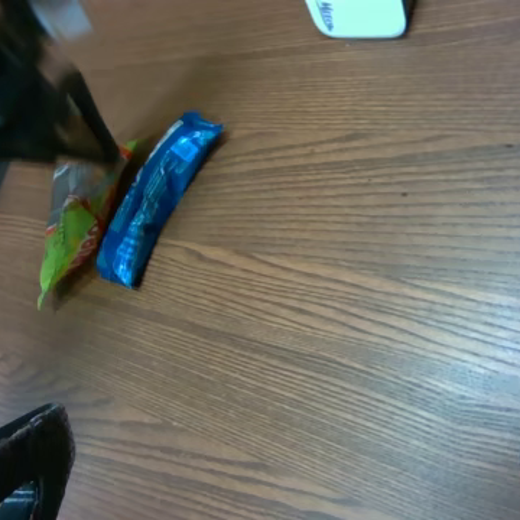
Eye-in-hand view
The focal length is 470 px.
Q1. Looking at the shiny blue packet, how wide is it? (Unit: cm)
A1. I'd estimate 4.5 cm.

Q2. how long is the thing, the shiny blue packet
(Unit: cm)
A2. Around 18.6 cm long.

